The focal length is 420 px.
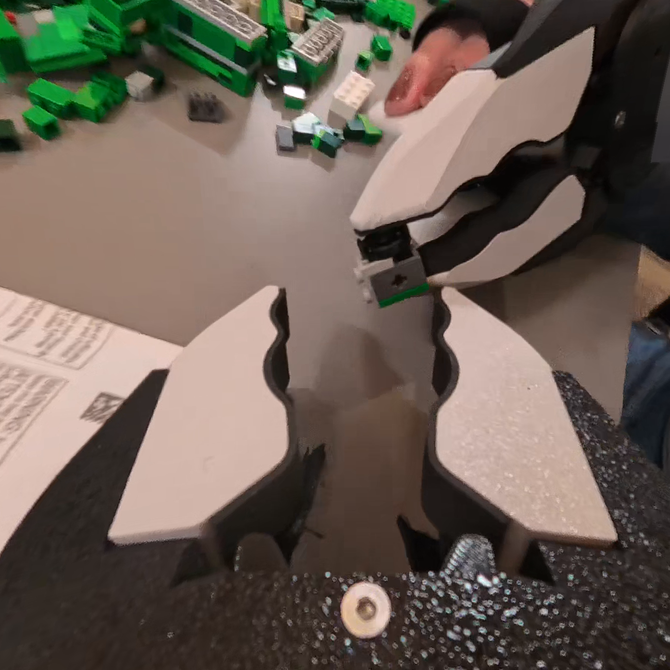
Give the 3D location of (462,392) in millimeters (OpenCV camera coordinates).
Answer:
(27, 12, 86)

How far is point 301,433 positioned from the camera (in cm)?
16.4

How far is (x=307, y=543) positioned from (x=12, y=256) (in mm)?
152

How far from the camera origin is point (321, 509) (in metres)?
0.15

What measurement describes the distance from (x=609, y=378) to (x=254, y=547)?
0.745 feet

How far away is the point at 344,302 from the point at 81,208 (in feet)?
0.39

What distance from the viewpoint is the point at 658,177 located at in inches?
9.42

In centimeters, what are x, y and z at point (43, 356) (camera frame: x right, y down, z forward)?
(-9.0, 0.6, 13.5)

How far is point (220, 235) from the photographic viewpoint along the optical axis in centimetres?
19.2

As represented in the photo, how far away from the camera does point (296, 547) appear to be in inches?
5.80

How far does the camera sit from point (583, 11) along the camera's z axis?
113 mm

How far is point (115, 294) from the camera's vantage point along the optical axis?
16.8 cm

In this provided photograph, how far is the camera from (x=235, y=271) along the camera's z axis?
18.6 centimetres

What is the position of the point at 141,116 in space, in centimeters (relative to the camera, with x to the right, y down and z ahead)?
(-9.5, -10.8, 20.9)

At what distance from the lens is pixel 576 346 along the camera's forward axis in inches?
8.77
